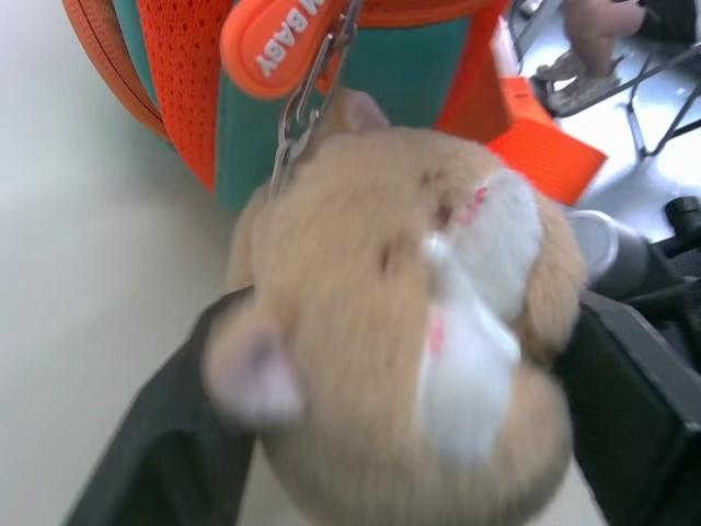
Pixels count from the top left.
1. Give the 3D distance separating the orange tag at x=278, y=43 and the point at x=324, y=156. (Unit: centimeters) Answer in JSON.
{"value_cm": 2.1}
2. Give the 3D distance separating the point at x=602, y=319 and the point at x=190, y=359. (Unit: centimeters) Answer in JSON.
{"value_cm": 6.8}
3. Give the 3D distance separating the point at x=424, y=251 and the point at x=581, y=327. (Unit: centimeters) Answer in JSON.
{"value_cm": 3.2}
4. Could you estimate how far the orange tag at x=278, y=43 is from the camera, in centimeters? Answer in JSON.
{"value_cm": 7.1}
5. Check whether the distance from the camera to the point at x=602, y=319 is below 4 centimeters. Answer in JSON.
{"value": false}
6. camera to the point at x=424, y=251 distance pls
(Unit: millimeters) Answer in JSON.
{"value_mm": 67}
